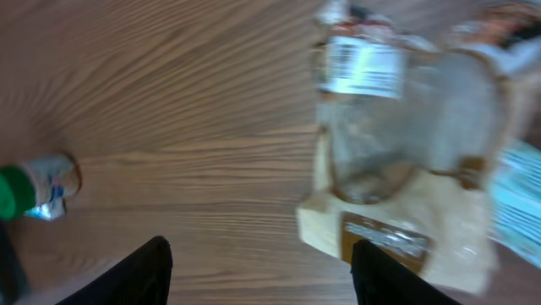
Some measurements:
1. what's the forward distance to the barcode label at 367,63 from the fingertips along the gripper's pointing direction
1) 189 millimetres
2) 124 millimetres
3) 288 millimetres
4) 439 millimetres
2
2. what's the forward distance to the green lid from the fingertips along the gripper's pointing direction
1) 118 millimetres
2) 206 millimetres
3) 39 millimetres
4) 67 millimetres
2
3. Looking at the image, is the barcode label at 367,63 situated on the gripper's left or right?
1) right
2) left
1
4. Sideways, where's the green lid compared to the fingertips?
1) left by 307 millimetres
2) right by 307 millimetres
1
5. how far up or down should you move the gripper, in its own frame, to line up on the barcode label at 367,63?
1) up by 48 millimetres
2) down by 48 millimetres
1
